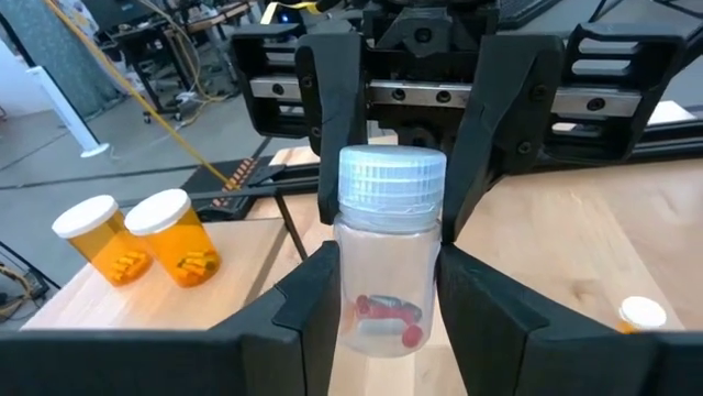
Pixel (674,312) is zero centimetres above the table.
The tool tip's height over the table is twenty-five centimetres.
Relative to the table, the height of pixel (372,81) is twenty-seven centimetres.
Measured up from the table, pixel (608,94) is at twenty-six centimetres.
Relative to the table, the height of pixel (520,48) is twenty-nine centimetres.
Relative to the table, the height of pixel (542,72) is twenty-eight centimetres.
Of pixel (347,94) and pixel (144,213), pixel (347,94) is higher.
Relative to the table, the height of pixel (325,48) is thirty centimetres.
